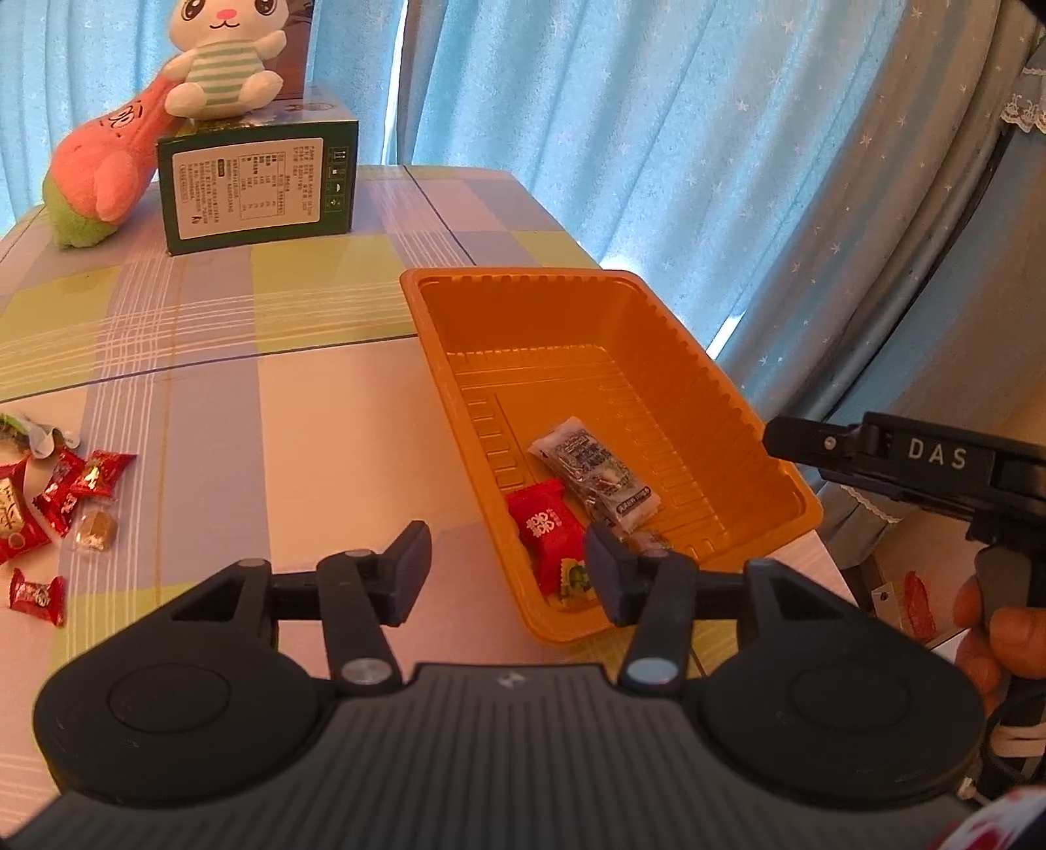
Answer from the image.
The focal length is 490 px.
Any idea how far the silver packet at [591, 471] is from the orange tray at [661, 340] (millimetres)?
144
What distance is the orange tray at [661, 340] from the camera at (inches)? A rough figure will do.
15
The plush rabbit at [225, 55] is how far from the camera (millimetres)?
306
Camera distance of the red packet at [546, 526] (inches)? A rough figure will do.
11
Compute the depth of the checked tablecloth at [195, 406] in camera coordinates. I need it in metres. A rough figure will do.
0.29
